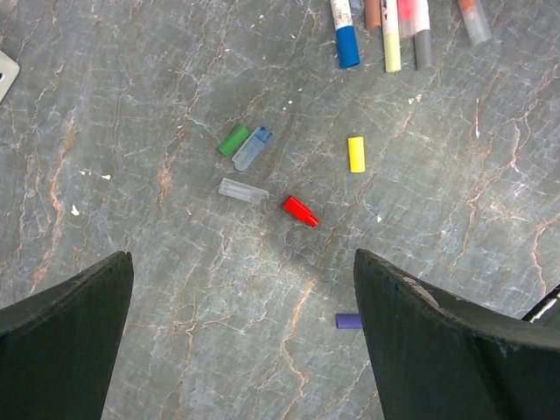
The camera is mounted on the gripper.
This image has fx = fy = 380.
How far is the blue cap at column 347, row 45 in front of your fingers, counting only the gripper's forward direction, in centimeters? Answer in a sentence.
The forward offset of the blue cap at column 347, row 45 from the gripper's fingertips along the tool axis is 22.3 cm.
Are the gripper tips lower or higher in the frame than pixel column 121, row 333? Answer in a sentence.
In the frame, the gripper tips appear higher than pixel column 121, row 333.
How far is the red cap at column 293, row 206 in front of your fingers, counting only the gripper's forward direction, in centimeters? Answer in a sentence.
The forward offset of the red cap at column 293, row 206 from the gripper's fingertips along the tool axis is 13.7 cm.
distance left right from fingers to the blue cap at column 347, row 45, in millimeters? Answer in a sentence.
Seen from the wrist camera, the blue cap at column 347, row 45 is offset from the fingertips by 88 mm right.
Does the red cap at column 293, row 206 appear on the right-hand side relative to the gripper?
Yes
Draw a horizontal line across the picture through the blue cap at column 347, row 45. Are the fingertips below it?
Yes.
